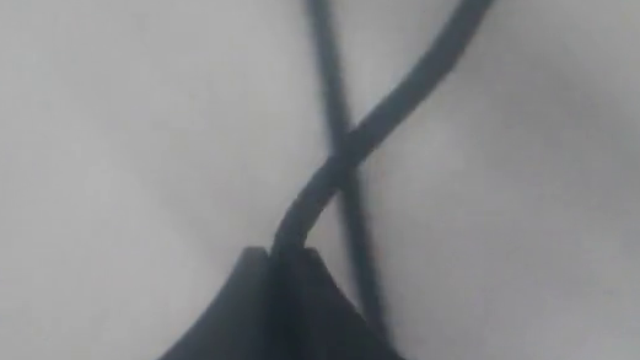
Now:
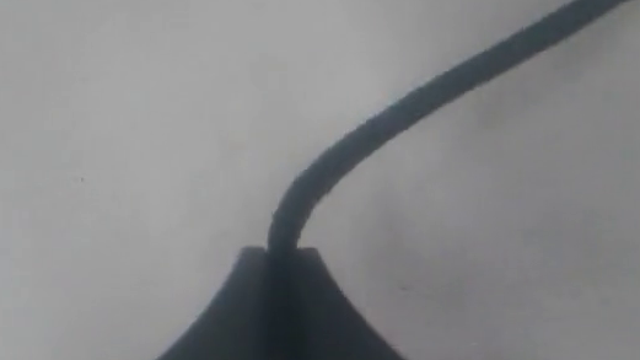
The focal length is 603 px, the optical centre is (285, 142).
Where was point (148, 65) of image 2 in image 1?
out of view
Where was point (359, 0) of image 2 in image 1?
[150, 134]
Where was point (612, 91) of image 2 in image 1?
[396, 153]
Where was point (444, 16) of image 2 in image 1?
[228, 126]
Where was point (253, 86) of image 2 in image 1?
[86, 247]
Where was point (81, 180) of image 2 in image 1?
out of view
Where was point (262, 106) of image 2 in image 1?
[100, 264]
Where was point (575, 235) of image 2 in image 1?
[414, 302]
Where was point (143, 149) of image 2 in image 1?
[9, 341]
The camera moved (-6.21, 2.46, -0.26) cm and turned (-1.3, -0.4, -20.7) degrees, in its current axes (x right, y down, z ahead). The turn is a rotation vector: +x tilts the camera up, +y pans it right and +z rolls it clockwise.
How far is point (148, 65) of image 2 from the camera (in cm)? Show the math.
Match in image 1: out of view, so can't triangulate
Estimated depth ≈ 22.3 cm
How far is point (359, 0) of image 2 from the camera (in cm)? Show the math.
Match in image 1: (150, 134)
Lens distortion: small
Without the rotation = (150, 134) rotated by (1.3, 0.4, 20.7) degrees = (168, 74)
Shift in x = 168 - 359 = -191 px
Pixels from centre = 168 - 285 = -117 px
Depth = (focal length * move right - pixels from centre * move ahead) / shift = (603 * (-6.21) - (-117) * (-0.26)) / (-191) = (-3744.63 - 30.42) / (-191) = -3775.05 / (-191) = 19.8 cm
